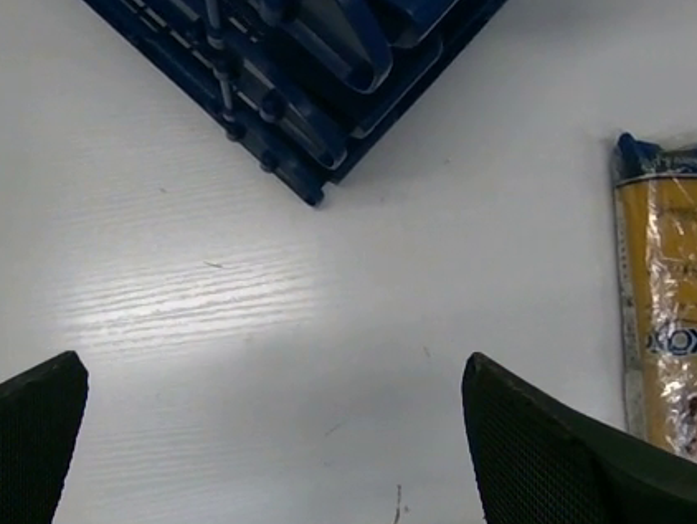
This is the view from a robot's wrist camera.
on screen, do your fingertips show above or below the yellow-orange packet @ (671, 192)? Below
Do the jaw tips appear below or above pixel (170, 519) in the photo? Above
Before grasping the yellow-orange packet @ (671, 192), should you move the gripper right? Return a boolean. True
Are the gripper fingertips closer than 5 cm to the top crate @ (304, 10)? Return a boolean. False
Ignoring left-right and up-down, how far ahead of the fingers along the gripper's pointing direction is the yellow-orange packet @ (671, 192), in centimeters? 22.0
